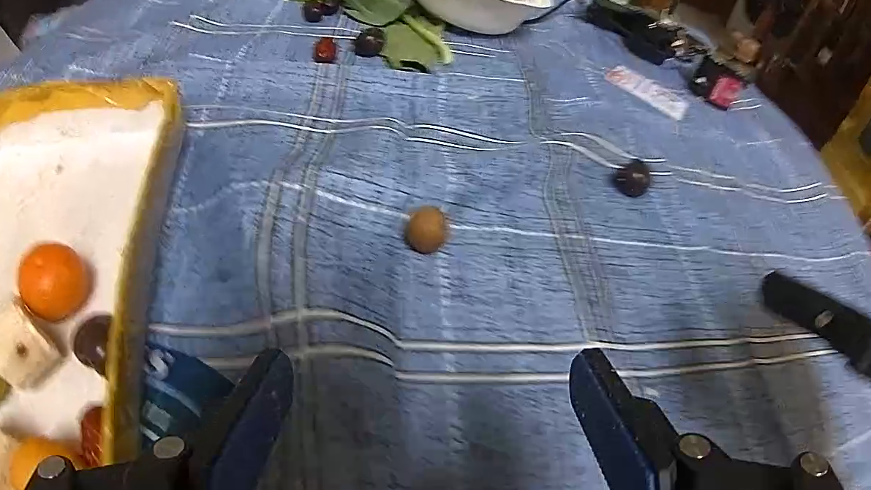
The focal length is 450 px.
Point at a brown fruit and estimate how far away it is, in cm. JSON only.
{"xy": [425, 229], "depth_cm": 21.0}
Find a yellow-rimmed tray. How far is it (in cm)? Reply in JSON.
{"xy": [151, 210], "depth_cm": 17.4}
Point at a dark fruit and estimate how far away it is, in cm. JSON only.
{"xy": [633, 178], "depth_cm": 27.0}
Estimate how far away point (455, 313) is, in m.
0.201
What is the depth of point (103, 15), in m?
0.336
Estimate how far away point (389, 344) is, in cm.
17.9
